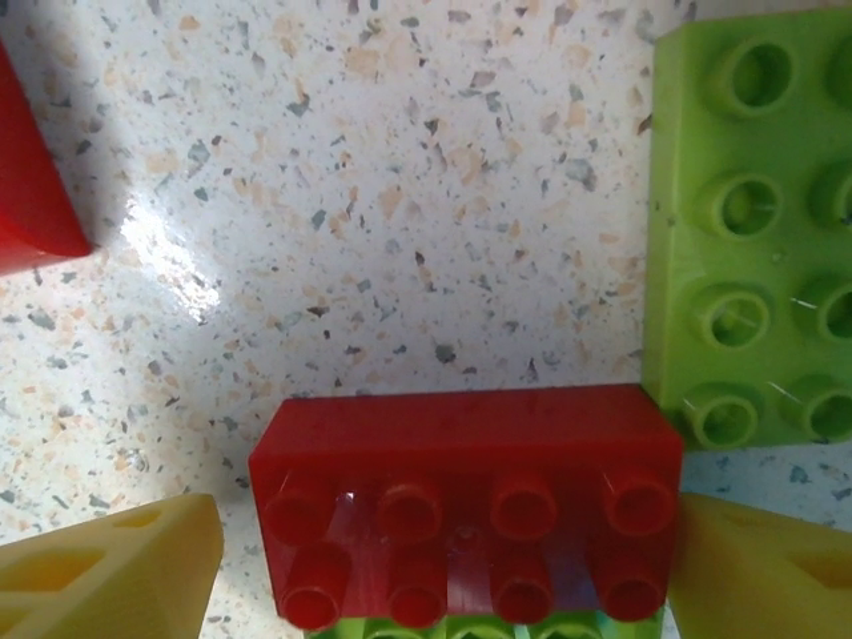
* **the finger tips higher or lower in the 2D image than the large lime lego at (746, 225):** lower
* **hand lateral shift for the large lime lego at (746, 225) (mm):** right by 43
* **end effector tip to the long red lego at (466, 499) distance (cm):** 1.7
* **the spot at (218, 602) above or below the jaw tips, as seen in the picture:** below
